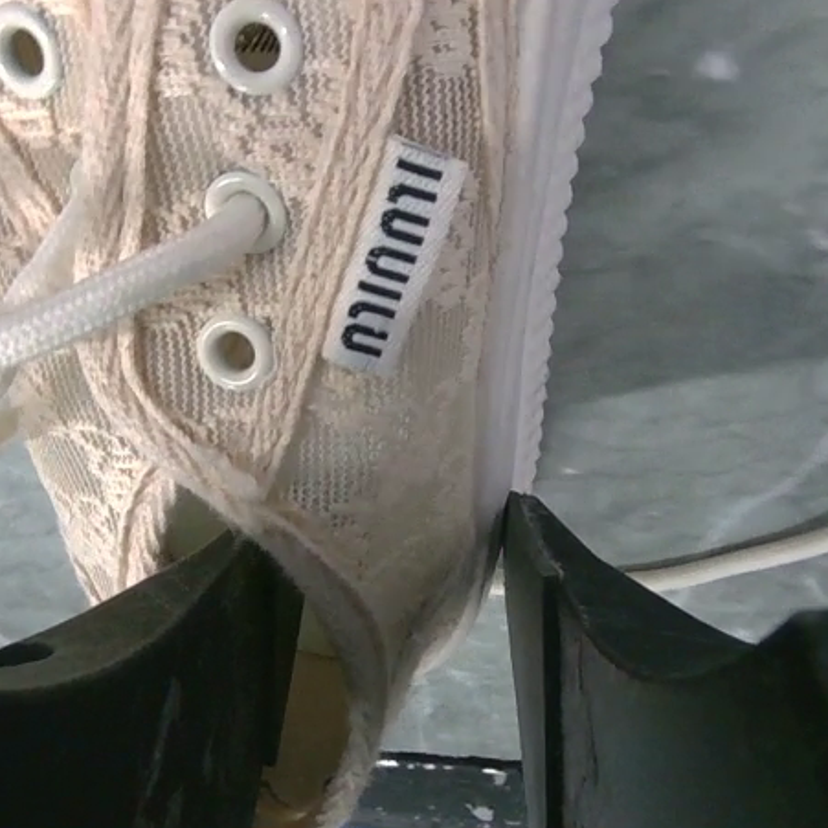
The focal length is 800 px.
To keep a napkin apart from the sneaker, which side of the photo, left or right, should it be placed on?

Right.

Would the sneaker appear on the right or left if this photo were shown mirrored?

Right.

